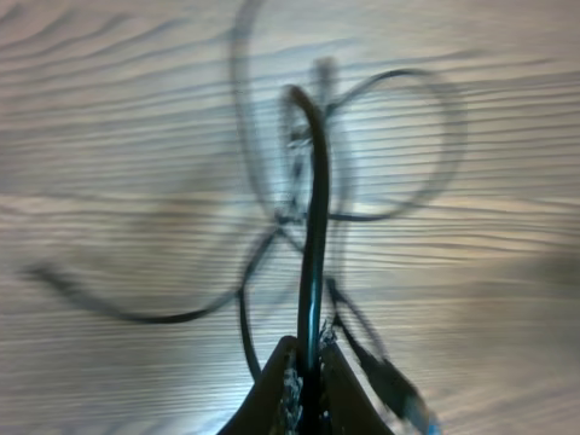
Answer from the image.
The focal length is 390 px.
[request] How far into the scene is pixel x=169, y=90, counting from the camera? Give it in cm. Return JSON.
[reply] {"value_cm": 27.8}
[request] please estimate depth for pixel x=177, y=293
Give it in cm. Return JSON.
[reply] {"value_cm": 28.7}
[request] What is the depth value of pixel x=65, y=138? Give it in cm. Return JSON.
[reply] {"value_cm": 27.0}
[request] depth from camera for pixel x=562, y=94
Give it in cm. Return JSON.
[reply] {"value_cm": 32.6}
